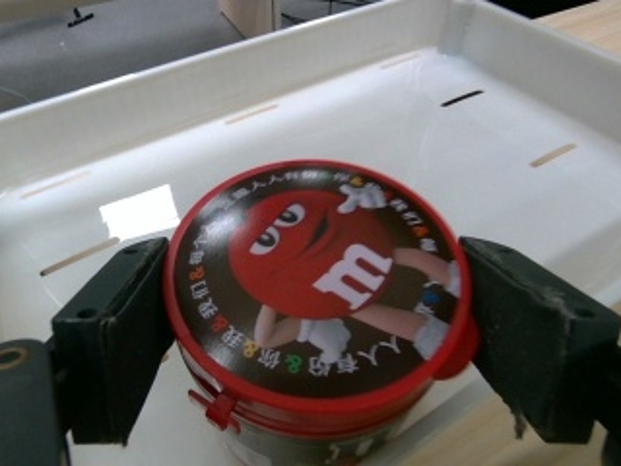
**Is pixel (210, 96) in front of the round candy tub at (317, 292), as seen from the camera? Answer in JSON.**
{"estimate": false}

